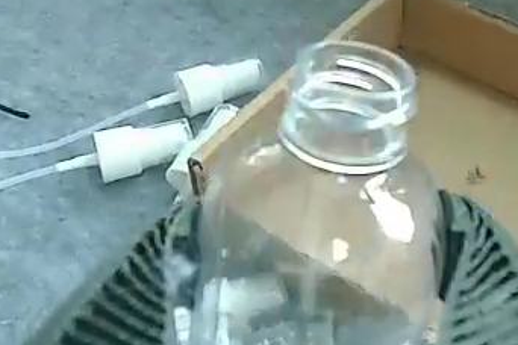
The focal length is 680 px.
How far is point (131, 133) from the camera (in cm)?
30.2
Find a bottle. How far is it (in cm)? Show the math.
Position in the image: (318, 220)
Opposite edges: (201, 236), (433, 261)
Size in pixels = √((433 − 201)² + (261 − 236)²) = 233 px
Physical size ≈ 3.8 cm
Distance = focal length × physical size / size in pixels = 680 × 3.8 / 233 = 11.1 cm
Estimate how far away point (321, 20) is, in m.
0.392
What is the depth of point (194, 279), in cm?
10.9
